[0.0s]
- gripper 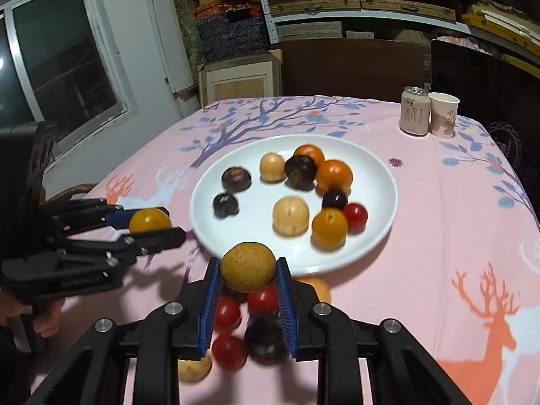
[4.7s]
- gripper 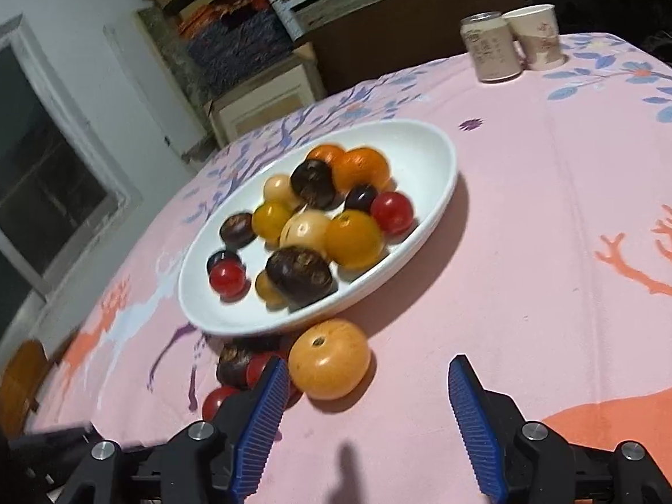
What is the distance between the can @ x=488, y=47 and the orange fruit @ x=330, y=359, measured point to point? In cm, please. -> 41.1
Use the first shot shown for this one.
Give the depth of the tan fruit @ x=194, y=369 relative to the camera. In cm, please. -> 14.9
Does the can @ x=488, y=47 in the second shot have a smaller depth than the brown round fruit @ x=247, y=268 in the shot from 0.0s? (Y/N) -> N
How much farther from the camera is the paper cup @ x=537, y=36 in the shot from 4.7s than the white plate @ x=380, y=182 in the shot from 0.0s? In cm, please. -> 6.7
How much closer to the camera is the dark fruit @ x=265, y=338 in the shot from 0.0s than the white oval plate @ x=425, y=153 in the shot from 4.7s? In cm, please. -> 11.6
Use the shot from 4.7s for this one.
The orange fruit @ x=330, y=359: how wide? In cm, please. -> 4.4
